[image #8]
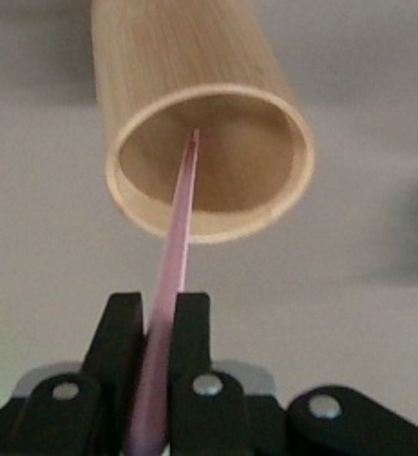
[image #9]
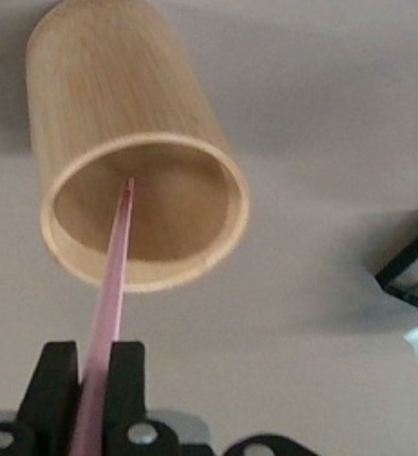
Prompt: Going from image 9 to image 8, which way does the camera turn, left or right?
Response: left

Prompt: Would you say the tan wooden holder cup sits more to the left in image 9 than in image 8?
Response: yes

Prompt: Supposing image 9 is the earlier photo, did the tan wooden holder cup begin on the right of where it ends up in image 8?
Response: no

